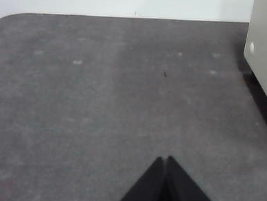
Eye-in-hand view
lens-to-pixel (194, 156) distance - 32.2 cm.
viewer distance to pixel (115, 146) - 33.8 cm.
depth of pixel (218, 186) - 28.7 cm.
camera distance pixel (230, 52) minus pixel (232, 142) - 21.7 cm.
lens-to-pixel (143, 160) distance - 32.0 cm.
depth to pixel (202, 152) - 32.7 cm.
